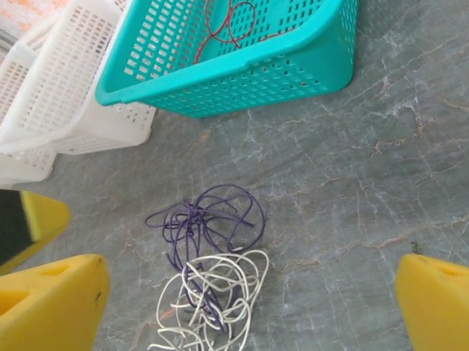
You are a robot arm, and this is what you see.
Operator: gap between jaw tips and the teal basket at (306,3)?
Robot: ~0.325 m
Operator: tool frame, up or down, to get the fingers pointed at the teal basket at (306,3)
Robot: up
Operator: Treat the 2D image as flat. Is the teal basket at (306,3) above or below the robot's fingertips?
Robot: above
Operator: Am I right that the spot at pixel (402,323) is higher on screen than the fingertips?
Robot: no
